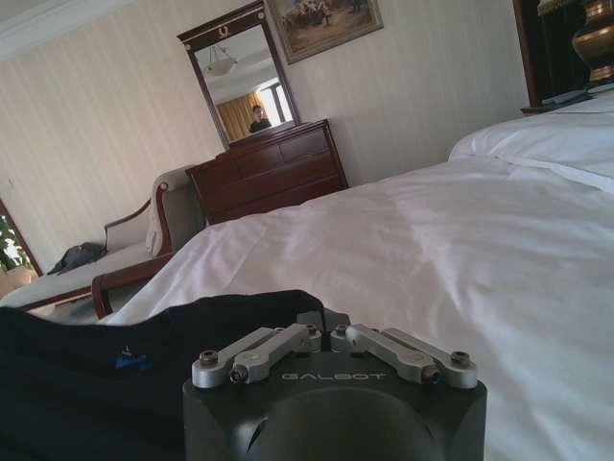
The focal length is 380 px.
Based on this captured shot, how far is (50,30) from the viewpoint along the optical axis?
124.50 inches

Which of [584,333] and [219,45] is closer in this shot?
[584,333]

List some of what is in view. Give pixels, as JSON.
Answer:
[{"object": "black fabric", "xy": [115, 375]}]

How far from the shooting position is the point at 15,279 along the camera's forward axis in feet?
15.512

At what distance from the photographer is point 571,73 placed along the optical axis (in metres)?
2.738

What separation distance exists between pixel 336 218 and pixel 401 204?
169mm

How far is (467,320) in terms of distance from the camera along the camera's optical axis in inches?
16.81

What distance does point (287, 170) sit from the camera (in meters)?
2.877

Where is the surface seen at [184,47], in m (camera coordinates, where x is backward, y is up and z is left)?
(-3.049, 1.514, 0.965)

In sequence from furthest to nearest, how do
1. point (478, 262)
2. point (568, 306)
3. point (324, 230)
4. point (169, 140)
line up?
point (169, 140)
point (324, 230)
point (478, 262)
point (568, 306)

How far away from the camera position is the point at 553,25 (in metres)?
2.684

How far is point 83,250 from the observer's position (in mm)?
3409

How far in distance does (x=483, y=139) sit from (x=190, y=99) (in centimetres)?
273.3

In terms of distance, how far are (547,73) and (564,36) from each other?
24.6 cm

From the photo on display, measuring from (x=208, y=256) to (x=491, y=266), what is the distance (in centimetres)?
74.4

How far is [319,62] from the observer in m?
3.075

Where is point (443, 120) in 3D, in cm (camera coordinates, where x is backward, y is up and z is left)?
(-311.0, 93.4, -116.8)

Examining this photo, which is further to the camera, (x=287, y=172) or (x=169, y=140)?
(x=169, y=140)
